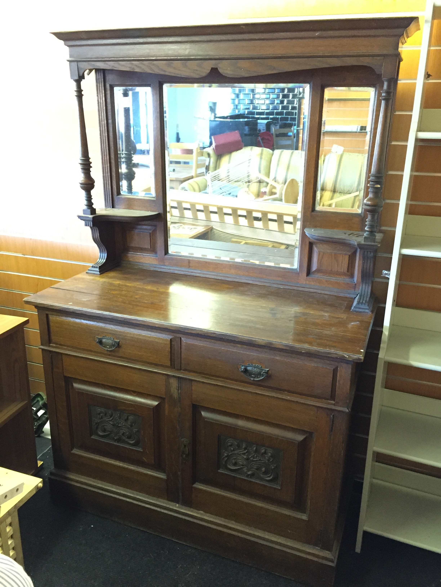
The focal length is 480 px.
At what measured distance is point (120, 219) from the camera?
2072mm

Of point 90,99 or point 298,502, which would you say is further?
point 90,99

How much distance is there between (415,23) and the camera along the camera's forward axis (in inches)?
60.6

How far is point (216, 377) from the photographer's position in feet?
5.56

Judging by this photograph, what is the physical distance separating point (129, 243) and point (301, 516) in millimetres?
1364

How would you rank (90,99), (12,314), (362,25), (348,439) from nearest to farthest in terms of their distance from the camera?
(362,25)
(348,439)
(90,99)
(12,314)

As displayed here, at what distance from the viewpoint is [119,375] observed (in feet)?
6.07

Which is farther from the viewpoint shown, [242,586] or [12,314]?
[12,314]

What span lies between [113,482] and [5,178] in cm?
166

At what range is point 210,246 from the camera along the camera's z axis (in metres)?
2.09

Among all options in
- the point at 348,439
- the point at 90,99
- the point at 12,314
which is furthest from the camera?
the point at 12,314

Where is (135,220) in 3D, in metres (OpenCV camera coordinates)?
(-0.37, -0.32, 2.06)

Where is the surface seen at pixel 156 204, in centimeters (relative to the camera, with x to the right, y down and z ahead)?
(-28, -39, 212)

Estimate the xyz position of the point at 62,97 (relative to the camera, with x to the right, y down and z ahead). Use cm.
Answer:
(-75, -93, 227)

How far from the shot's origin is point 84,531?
2020 mm

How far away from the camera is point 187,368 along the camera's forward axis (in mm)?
1725

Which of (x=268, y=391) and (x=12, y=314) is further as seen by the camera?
(x=12, y=314)

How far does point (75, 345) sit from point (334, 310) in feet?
3.30

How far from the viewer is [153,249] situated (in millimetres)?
2207

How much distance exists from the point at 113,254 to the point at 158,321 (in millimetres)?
697

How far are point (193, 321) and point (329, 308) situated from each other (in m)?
0.52

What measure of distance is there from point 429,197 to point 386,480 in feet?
4.10

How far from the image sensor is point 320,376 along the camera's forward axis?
5.07 feet
